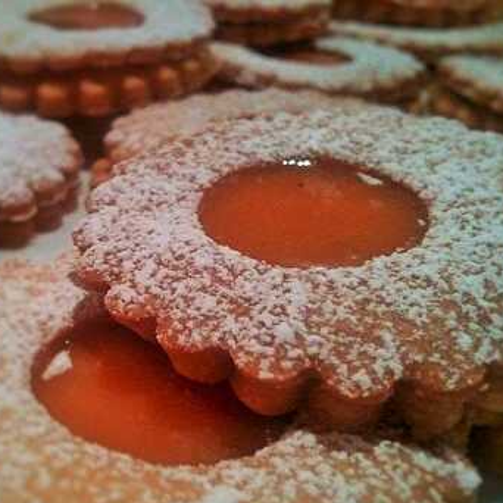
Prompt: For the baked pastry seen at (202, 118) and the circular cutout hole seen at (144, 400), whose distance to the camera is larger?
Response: I think the baked pastry.

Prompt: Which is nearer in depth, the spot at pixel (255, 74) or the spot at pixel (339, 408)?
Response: The spot at pixel (339, 408).

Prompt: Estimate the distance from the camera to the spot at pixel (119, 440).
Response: The spot at pixel (119, 440) sits about 0.137 meters away.

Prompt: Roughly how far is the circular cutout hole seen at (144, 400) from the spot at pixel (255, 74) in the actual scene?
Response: Straight line: 0.083 meters.

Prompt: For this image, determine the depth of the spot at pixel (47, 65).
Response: That's 0.192 meters.

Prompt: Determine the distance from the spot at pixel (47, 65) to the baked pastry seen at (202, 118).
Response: Approximately 0.024 meters.

